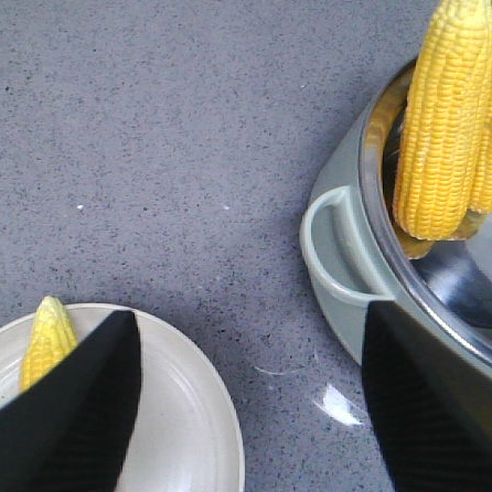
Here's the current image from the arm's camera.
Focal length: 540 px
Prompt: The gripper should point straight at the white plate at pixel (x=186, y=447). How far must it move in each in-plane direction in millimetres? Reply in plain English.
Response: Adjust 38 mm left and 199 mm down.

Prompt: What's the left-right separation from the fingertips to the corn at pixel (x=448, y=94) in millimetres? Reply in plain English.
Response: Roughly 116 mm right.

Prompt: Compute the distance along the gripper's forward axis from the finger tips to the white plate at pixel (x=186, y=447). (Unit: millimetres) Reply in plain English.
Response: 167 mm or so.

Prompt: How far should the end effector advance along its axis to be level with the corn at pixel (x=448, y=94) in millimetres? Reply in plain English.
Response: That'd be 210 mm.

